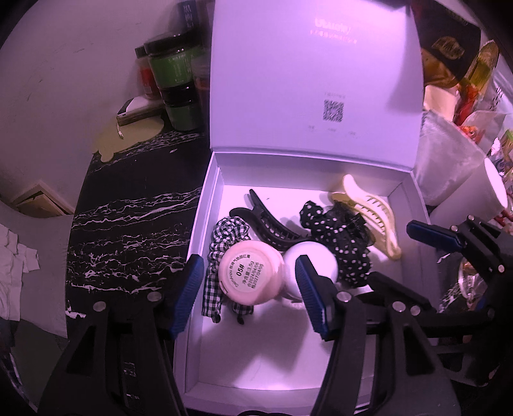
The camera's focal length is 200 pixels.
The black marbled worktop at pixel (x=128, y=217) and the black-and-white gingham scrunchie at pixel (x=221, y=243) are fourteen centimetres apart.
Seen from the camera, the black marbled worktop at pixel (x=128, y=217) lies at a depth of twenty-two centimetres.
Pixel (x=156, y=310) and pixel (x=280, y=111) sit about seventeen centimetres from each other.
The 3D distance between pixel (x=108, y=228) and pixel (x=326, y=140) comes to twenty-eight centimetres.
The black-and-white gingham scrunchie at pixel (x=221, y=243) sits sixteen centimetres from the camera.
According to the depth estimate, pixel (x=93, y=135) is thirty-six centimetres from the camera.
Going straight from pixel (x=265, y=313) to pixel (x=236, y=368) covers six centimetres.
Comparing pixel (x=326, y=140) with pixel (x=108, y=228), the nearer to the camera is pixel (x=326, y=140).
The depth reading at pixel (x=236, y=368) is thirteen centimetres.
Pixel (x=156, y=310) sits seven centimetres from the camera.
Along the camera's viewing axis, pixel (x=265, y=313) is sixteen centimetres out.
